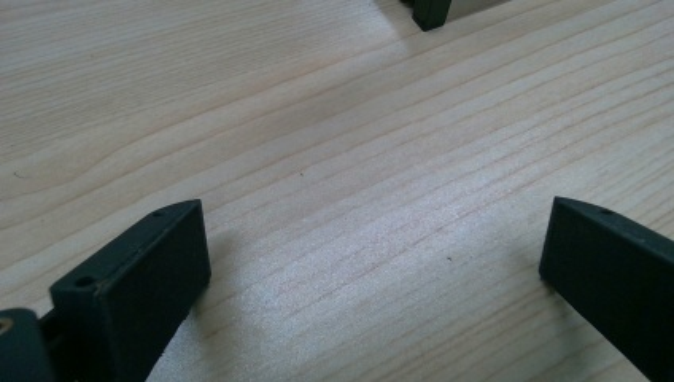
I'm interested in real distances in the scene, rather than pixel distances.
(1) Next, the distance between point (199, 116) and point (390, 48).
Solution: 96 millimetres
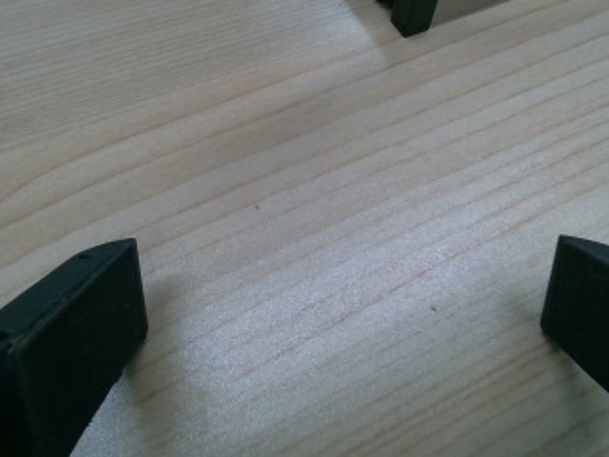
(2) Next, the distance between point (208, 219) and point (598, 111).
Solution: 153 millimetres
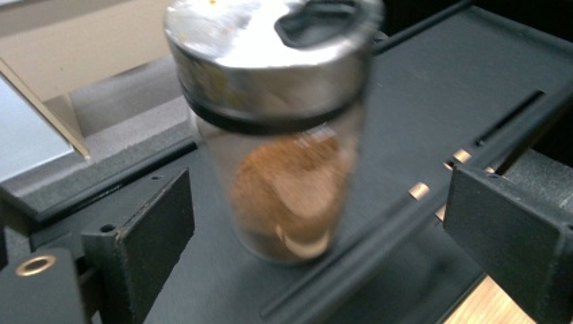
(3) Next, the distance between point (137, 126) and point (68, 143).
Solution: 324 millimetres
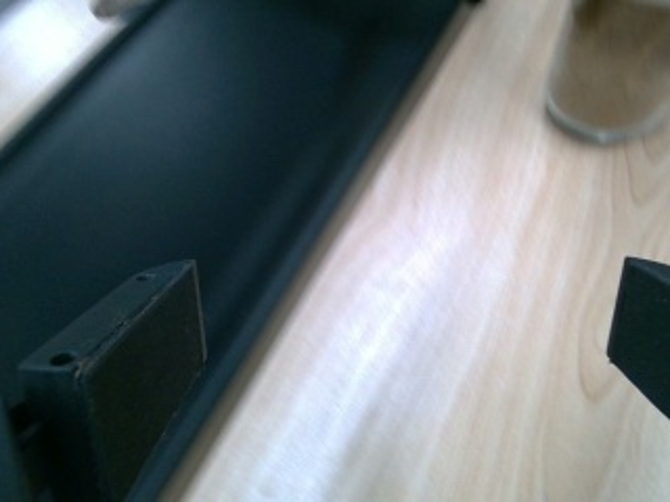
(4) Next, the distance between point (384, 214) and point (444, 256).
Solution: 40 millimetres
